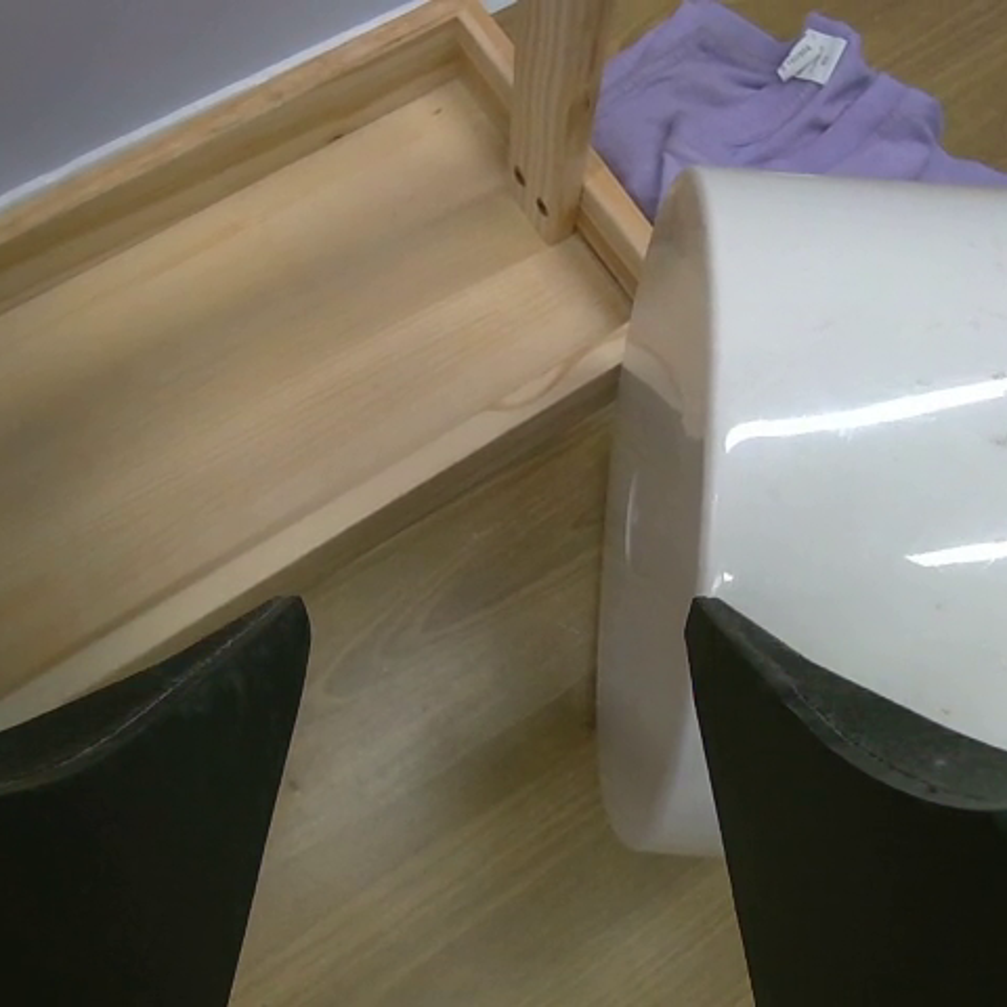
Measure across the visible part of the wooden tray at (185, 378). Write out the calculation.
True span ≈ 24.2 cm
Edge pixels: (163, 135), (365, 546)
Span in the image = √((365 − 163)² + (546 − 135)²) = 458 px
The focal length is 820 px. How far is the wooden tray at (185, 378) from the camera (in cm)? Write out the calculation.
Depth = focal length × true span ÷ span in the image = 820 × 24.2 ÷ 458 = 43.3 cm
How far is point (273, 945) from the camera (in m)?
0.382
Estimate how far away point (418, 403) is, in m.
0.444
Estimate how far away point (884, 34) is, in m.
0.526
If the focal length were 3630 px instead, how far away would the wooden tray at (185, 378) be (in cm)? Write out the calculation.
Depth = focal length × true span ÷ span in the image = 3630 × 24.2 ÷ 458 = 191.8 cm
